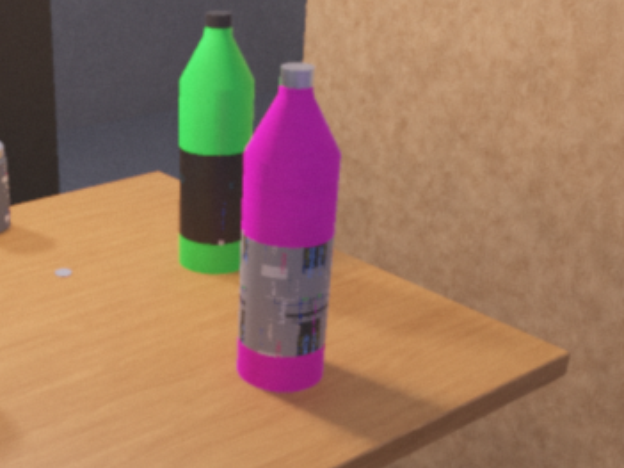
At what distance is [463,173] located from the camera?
5.029 feet

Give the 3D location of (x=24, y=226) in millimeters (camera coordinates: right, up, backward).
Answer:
(-400, 12, -1303)

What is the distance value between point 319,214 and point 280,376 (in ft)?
0.556

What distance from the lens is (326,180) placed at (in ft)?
2.893

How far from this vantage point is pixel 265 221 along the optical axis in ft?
2.914

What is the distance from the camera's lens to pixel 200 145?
1.135 meters

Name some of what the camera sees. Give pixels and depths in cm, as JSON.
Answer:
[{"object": "bottle", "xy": [214, 150], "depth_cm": 113.5}]

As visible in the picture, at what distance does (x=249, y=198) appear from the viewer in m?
0.895

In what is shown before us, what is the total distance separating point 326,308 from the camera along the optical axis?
0.948m

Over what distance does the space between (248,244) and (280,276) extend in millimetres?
43

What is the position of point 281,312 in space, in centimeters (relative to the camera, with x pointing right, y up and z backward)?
(-2.8, -7.4, -91.7)

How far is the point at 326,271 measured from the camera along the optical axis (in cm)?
92.5

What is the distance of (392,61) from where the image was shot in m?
1.583
